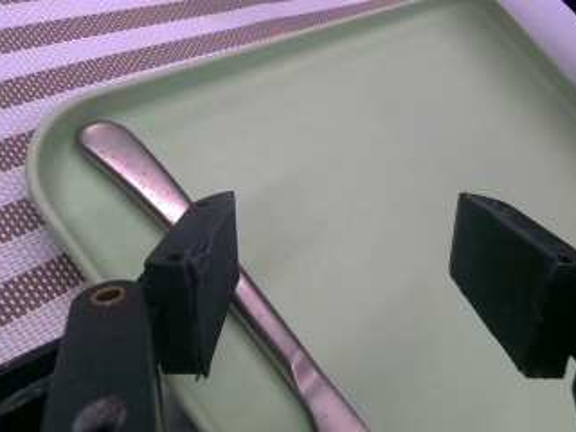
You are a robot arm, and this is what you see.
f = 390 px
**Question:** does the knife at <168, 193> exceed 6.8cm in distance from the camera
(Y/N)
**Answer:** Y

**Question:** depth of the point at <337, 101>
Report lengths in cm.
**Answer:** About 20.5cm from the camera.

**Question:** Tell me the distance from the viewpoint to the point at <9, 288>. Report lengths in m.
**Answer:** 0.116m or so.

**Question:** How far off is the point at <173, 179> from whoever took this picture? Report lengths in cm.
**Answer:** Looks like 14.7cm.

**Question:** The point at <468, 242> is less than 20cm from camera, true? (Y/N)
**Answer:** Y

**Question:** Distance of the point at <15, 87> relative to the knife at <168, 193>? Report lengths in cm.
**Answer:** My estimate is 6.8cm.

